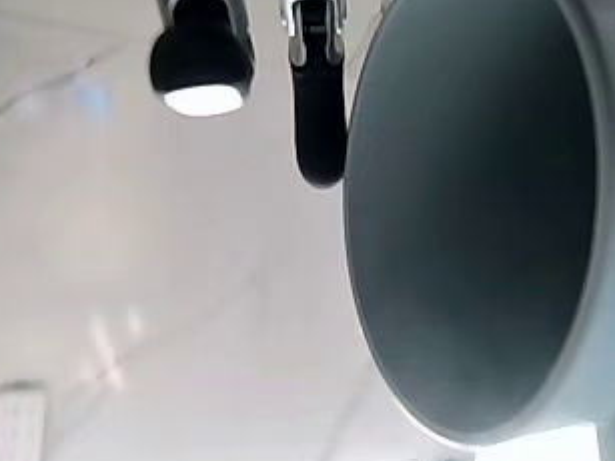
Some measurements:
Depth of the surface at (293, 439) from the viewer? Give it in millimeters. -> 1110
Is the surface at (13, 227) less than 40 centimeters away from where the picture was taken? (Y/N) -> N
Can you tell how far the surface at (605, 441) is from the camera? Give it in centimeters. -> 8.7
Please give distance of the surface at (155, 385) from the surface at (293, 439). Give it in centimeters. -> 26.9
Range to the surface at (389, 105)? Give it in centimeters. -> 12.8
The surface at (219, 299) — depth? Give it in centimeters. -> 101.1
